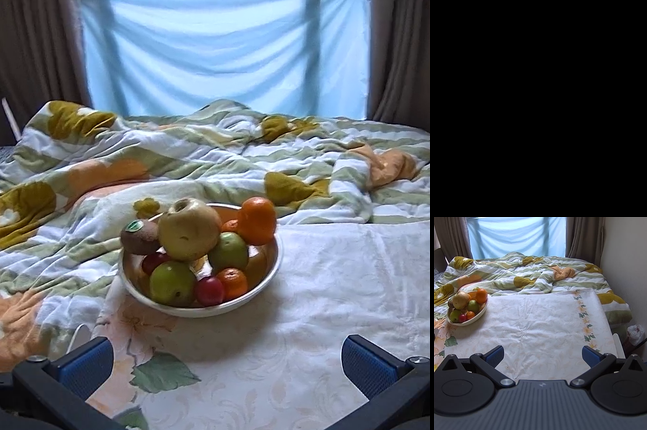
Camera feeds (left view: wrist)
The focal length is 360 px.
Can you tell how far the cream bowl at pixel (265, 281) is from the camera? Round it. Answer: roughly 0.38 m
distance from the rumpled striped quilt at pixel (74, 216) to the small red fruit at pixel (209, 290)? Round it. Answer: roughly 0.65 m
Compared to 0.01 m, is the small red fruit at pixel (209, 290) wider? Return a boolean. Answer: true
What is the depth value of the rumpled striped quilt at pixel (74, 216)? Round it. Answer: roughly 0.87 m
